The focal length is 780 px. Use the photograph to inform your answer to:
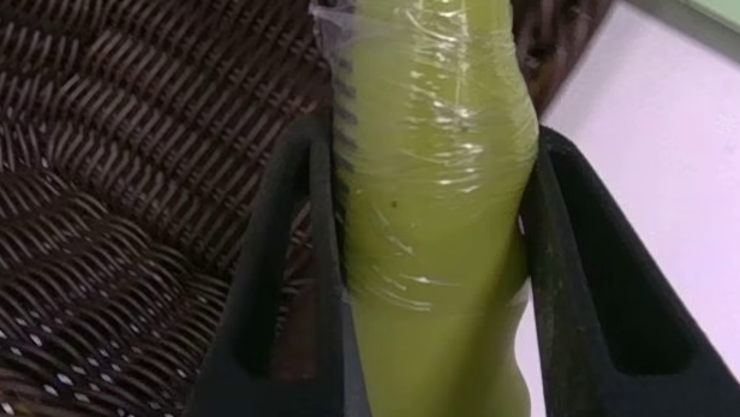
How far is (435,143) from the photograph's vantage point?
101 millimetres

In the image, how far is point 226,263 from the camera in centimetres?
29.0

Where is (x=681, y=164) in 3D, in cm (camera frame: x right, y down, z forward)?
(10.8, -1.6, 26.7)

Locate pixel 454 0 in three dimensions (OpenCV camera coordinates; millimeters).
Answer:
(11, -27, 98)

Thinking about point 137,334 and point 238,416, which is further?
point 137,334

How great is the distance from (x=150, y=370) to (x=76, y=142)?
108 mm

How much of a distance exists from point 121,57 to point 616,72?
186mm

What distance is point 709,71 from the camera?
0.264 meters

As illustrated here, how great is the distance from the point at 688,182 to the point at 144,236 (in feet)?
0.650

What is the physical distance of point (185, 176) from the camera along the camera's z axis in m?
0.293

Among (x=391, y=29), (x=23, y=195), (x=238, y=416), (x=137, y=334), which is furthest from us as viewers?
(x=23, y=195)

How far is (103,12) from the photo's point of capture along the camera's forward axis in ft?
0.977

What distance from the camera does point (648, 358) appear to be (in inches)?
3.23

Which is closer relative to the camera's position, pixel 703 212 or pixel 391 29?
pixel 391 29

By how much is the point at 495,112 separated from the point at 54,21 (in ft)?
0.764

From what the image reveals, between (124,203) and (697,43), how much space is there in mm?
217

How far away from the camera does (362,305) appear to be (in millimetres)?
108

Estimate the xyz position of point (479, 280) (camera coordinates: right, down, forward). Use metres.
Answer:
(0.015, 0.010, 0.106)

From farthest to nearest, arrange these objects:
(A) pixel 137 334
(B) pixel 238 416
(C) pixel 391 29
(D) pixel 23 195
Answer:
(D) pixel 23 195 > (A) pixel 137 334 > (C) pixel 391 29 > (B) pixel 238 416

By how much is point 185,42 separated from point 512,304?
0.218 meters

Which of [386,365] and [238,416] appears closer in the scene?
[238,416]

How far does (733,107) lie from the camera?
26.3cm

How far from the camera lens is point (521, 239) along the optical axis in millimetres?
110
